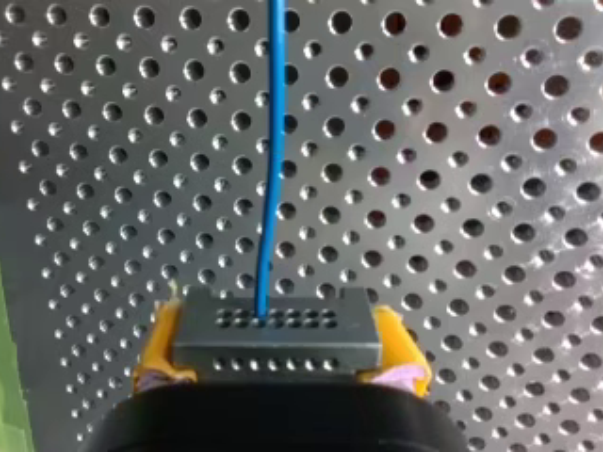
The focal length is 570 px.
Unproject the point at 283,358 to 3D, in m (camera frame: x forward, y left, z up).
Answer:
(0.109, 0.003, -0.026)

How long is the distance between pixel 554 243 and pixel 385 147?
0.267 ft

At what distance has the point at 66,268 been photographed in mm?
295

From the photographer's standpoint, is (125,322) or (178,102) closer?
(178,102)

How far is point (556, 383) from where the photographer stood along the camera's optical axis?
273 millimetres

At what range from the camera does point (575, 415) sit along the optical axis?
0.28 meters

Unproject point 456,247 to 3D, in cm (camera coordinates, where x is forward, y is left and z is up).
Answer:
(25.2, -6.8, -1.0)

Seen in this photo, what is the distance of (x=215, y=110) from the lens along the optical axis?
0.799ft

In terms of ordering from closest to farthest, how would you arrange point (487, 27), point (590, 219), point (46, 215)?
point (487, 27)
point (590, 219)
point (46, 215)

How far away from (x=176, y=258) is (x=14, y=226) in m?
0.09

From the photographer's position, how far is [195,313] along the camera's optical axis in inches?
4.57

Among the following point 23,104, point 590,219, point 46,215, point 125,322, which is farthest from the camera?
point 125,322

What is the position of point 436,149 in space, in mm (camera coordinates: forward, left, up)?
(235, -55, 31)

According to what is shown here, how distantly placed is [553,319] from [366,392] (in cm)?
20.8

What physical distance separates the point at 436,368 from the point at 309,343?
191mm

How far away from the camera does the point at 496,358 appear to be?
0.894 feet

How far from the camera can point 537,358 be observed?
27.0cm

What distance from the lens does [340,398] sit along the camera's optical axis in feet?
0.26

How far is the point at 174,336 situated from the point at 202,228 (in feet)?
0.53

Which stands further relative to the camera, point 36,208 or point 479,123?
point 36,208

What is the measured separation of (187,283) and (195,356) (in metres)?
0.18

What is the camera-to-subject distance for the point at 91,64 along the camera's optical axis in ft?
0.80

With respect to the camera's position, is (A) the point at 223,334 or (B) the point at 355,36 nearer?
(A) the point at 223,334
